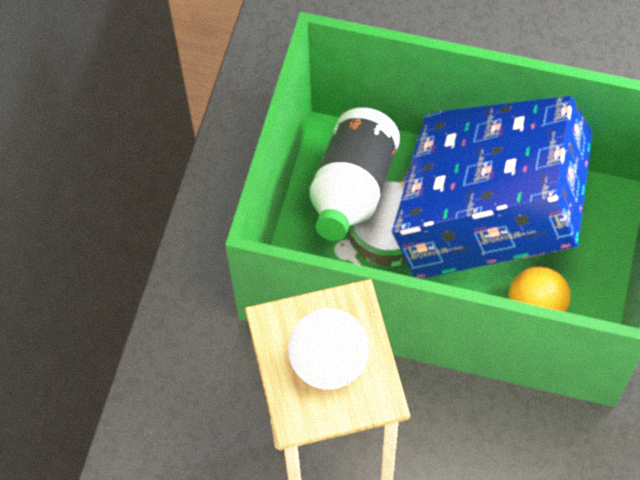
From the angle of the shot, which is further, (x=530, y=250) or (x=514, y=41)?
(x=514, y=41)

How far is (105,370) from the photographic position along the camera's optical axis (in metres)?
2.124

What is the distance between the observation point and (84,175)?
1.810m

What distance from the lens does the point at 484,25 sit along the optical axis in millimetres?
1576

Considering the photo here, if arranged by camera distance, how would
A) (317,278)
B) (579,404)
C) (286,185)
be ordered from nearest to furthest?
(317,278), (579,404), (286,185)

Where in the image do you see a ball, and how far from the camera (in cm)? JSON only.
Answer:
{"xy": [328, 348], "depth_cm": 101.5}

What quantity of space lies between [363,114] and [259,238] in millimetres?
167

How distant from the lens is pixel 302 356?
40.26 inches

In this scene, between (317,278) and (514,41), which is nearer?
(317,278)

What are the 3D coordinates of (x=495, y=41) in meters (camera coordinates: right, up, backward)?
(0.193, 0.219, -1.567)

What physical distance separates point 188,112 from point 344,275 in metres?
1.061

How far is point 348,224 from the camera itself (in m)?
1.357

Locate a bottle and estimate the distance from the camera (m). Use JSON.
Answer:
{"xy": [353, 171], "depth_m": 1.366}

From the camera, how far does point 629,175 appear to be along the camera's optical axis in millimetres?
1478

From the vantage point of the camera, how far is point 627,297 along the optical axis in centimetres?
140.6

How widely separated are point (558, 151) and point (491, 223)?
94 mm

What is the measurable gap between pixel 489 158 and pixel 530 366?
20.0 centimetres

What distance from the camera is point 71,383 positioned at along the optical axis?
196.1cm

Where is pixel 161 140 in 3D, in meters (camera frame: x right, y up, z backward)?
(-0.239, 0.150, -2.147)
